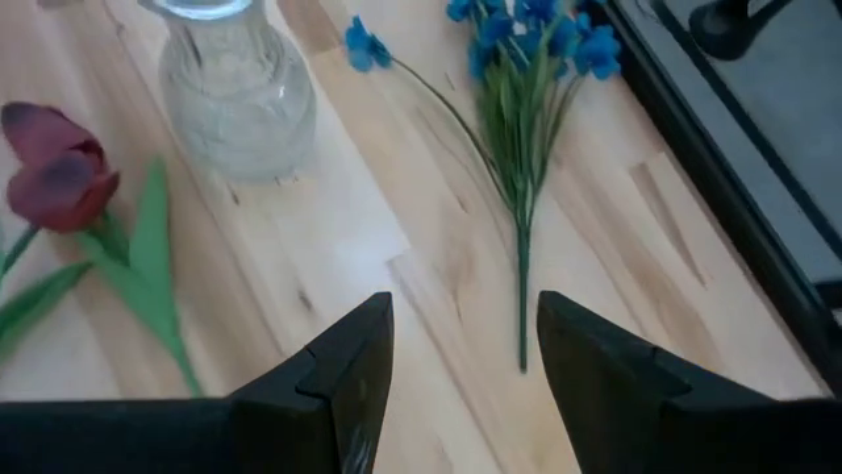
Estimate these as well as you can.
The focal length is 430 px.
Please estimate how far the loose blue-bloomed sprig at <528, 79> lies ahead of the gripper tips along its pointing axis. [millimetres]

212

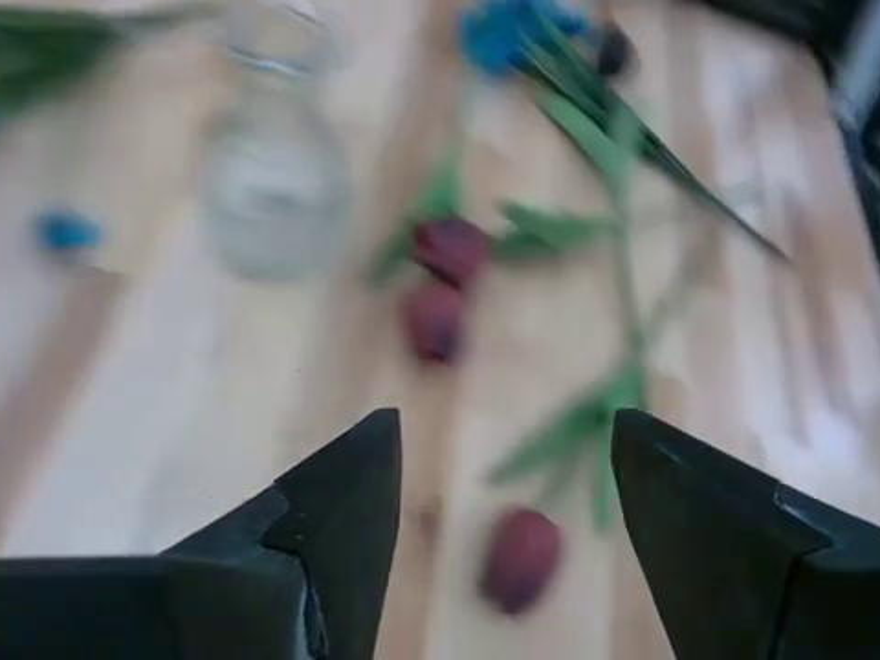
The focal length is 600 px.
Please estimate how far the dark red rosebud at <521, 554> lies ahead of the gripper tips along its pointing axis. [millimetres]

120

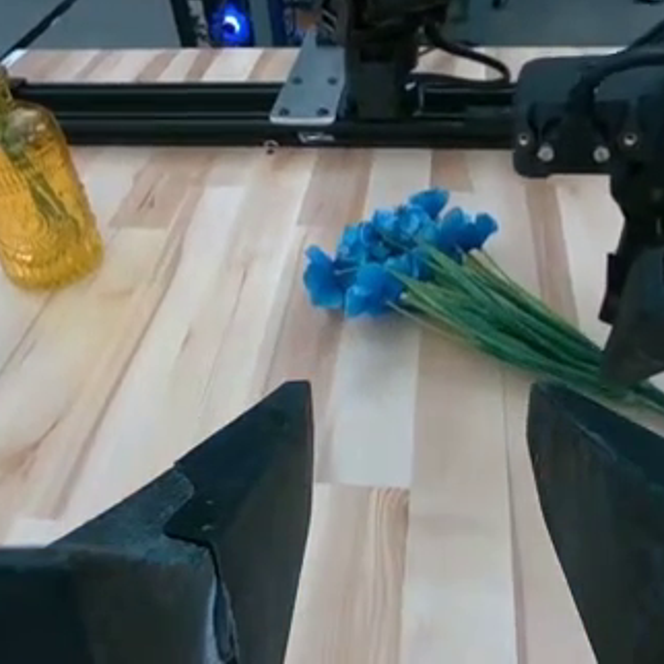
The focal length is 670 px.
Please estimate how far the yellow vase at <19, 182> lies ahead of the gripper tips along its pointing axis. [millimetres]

278

